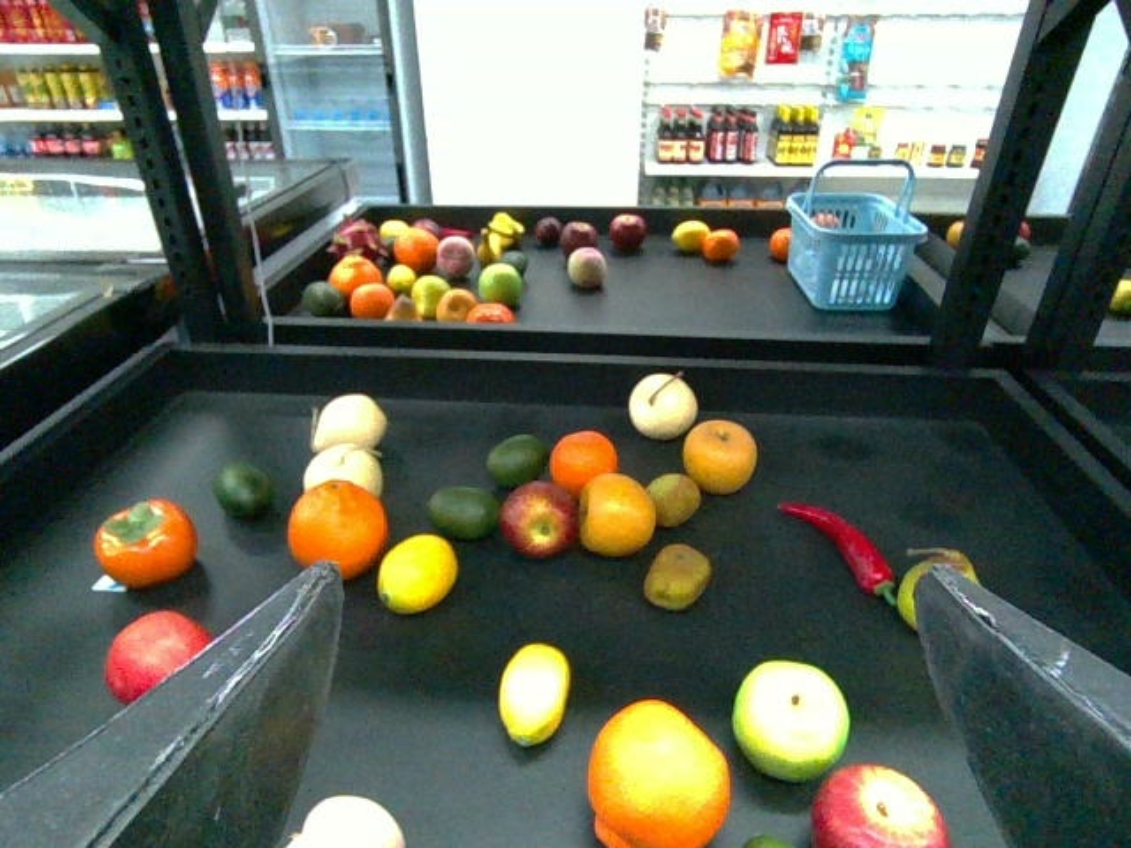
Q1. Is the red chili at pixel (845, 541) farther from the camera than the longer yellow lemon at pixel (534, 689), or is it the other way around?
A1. red chili

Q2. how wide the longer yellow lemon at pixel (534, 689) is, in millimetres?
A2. 55

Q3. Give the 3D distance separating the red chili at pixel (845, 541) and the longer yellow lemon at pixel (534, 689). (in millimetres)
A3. 375

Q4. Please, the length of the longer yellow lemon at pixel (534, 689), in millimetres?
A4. 81

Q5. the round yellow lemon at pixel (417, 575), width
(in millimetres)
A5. 78

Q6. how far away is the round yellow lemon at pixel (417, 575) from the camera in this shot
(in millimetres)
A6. 655

